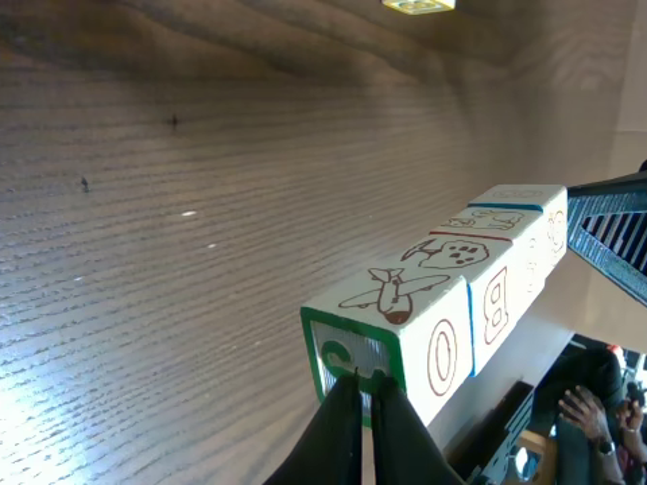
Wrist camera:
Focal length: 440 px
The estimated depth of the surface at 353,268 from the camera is 26.3 cm.
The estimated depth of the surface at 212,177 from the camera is 18.4 cm.
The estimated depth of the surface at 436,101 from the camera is 29.1 cm.
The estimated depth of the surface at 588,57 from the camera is 52.2 cm.
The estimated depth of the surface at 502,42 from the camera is 34.5 cm.
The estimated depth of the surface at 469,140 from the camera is 33.6 cm.
